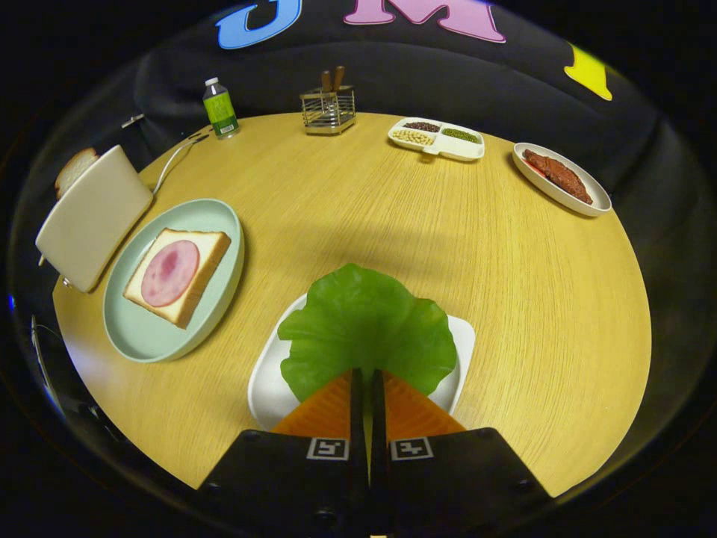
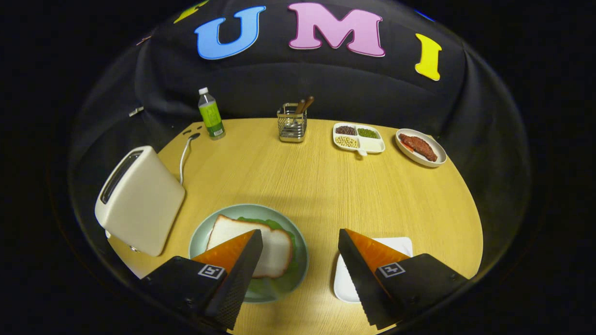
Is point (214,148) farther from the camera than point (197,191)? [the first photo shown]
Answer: Yes.
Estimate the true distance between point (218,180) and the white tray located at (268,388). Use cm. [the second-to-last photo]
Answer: Roughly 36.3 cm.
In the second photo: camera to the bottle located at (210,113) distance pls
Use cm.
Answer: Roughly 43.5 cm.
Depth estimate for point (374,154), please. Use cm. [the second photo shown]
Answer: Roughly 40.5 cm.
